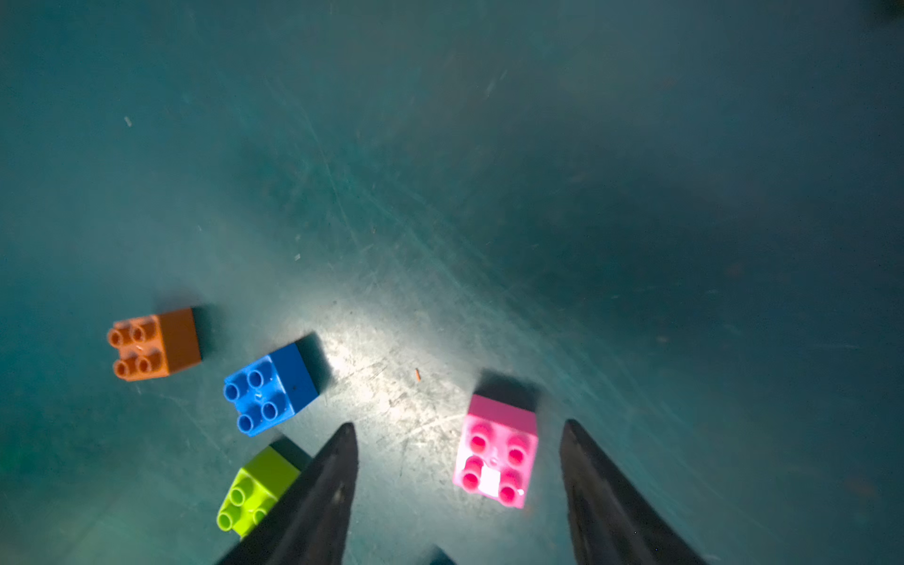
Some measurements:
Moving forward 6 centimetres along where it's aimed, does the hand stay short of the pink studded plastic brick? (Y/N)
N
quick check: the pink studded plastic brick left or right of the tool tip
right
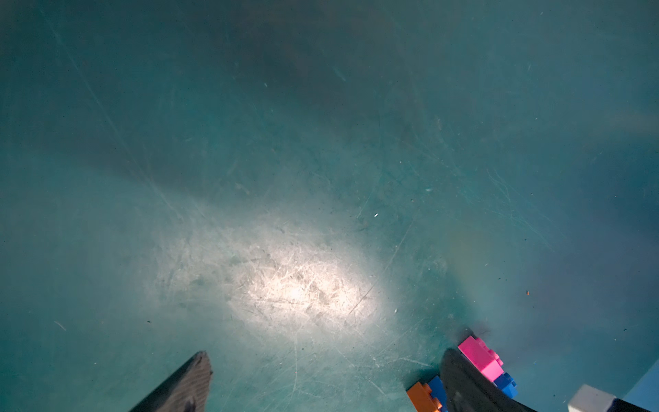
quick check: the pink brick at (488, 364) left or right of the tool tip
right
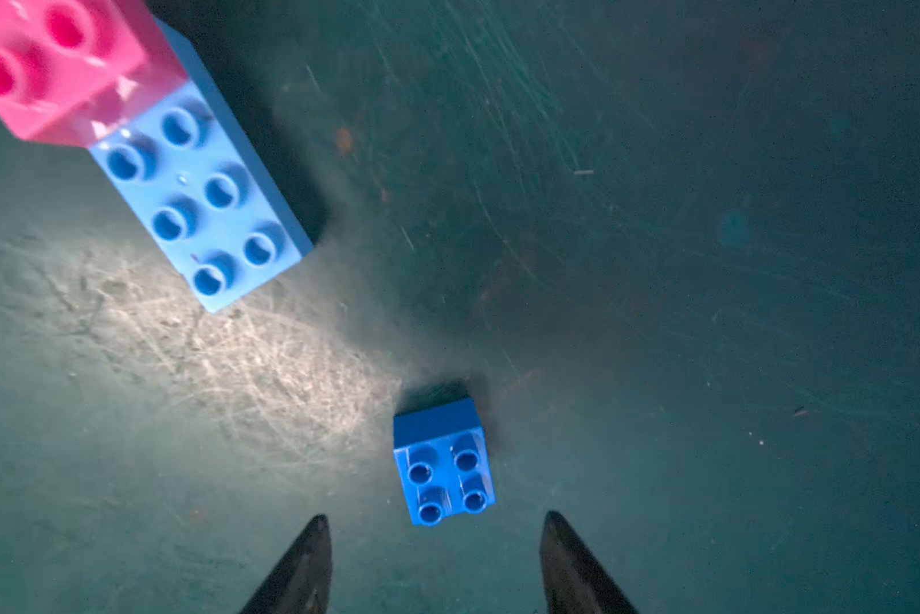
quick check: the pink studded plastic brick at (70, 65) left or right of the tool tip
left
